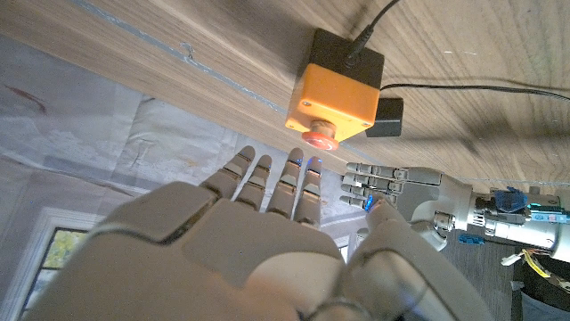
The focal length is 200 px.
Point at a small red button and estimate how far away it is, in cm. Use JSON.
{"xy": [321, 139], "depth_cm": 19.2}
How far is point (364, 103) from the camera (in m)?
0.18
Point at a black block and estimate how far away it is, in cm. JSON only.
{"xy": [384, 116], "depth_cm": 25.0}
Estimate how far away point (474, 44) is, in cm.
15.6
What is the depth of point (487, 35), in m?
0.15
